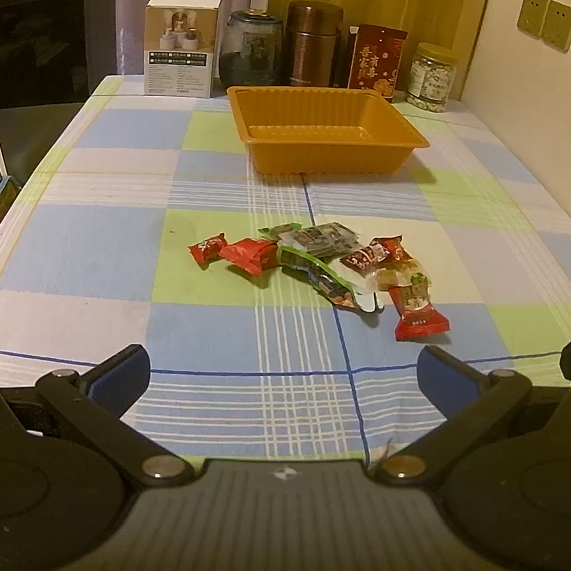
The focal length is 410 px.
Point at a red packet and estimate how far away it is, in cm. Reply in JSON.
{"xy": [250, 254], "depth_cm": 40.5}
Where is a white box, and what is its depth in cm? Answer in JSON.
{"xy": [180, 25], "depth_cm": 65.6}
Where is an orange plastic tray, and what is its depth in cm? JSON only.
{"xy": [311, 130], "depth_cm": 70.0}
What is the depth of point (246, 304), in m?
0.392
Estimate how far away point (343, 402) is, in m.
0.323
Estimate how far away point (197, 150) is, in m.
0.602
